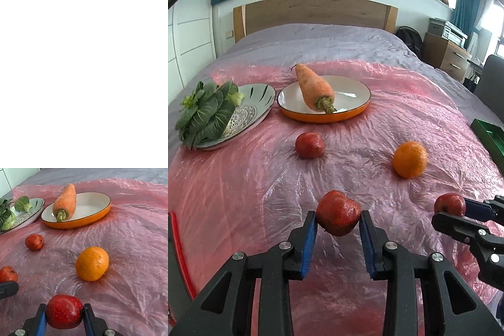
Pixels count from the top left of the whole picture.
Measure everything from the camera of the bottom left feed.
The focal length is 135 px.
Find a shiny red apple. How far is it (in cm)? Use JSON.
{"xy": [64, 314], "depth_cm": 10.3}
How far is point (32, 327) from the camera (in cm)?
8.5
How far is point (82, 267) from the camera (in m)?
0.16
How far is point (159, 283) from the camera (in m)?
0.13
